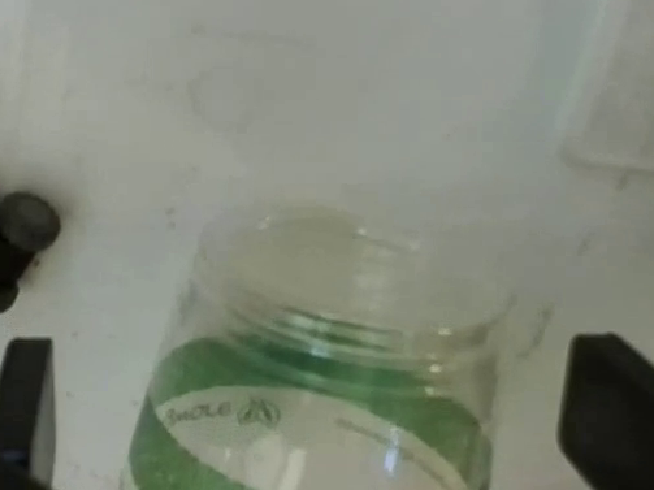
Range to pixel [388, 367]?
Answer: 17 centimeters
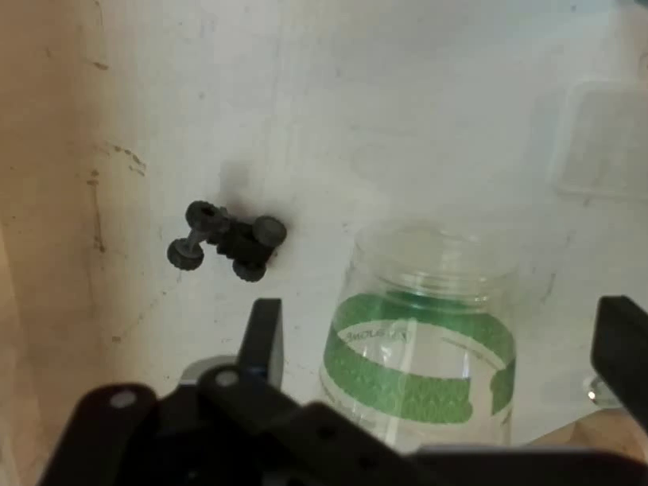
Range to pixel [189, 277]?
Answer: 24 centimeters
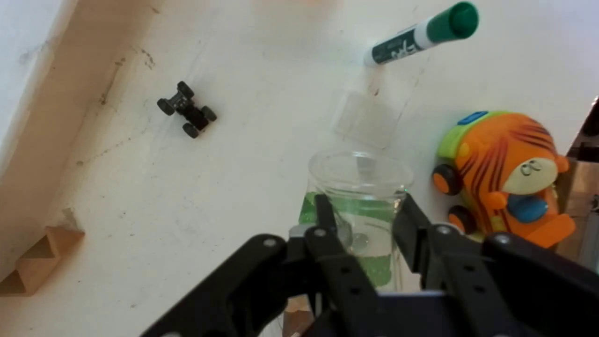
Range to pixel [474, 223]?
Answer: 30 centimeters
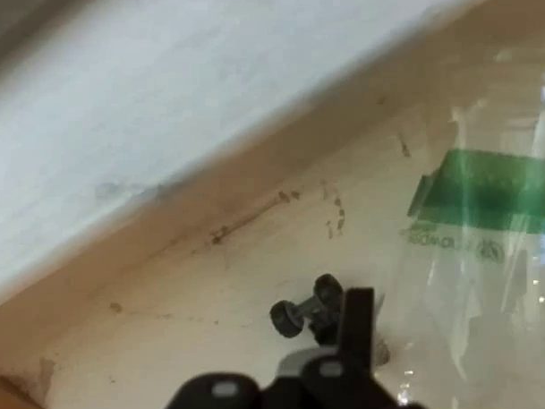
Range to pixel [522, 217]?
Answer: 19 centimeters
